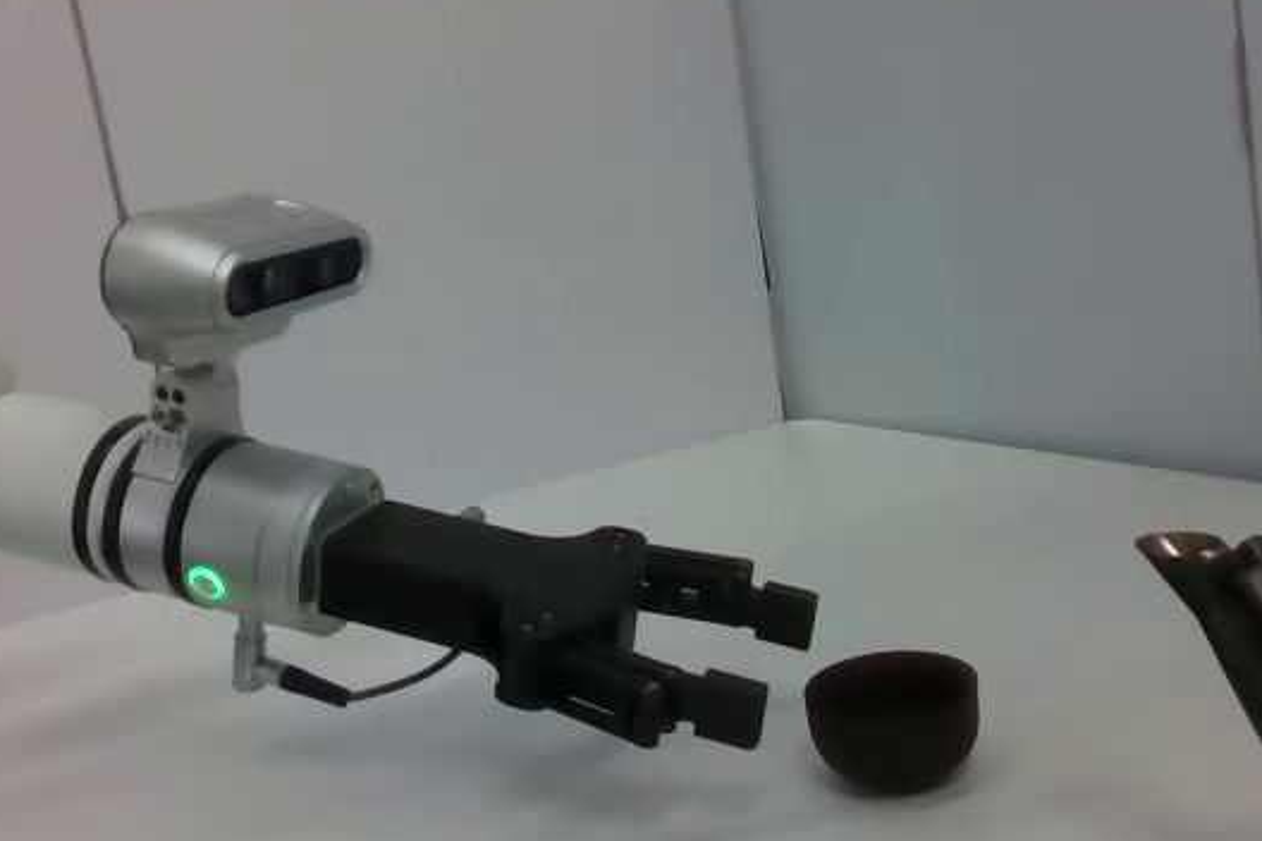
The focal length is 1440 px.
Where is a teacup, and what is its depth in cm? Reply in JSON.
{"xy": [895, 720], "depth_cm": 42.4}
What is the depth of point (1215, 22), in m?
0.649
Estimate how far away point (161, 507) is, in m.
0.444
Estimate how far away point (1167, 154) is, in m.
0.689
